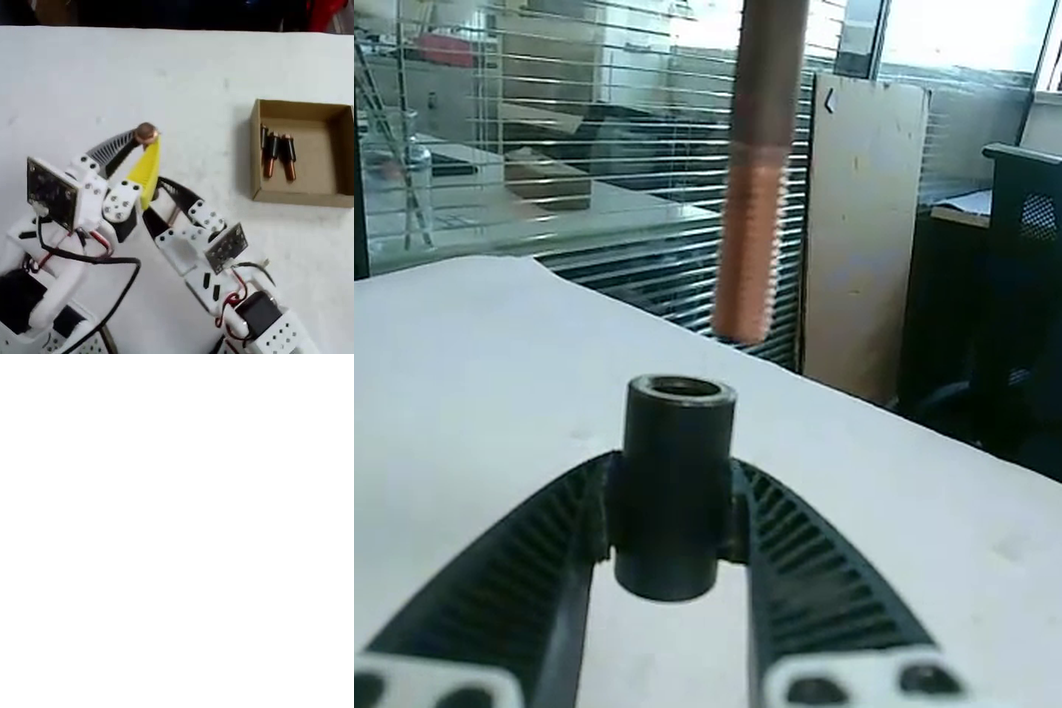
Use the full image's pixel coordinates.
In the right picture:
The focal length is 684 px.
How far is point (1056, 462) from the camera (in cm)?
47.5
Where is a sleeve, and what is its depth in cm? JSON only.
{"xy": [676, 484], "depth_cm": 12.2}
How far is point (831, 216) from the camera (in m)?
1.383
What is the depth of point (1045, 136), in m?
2.379
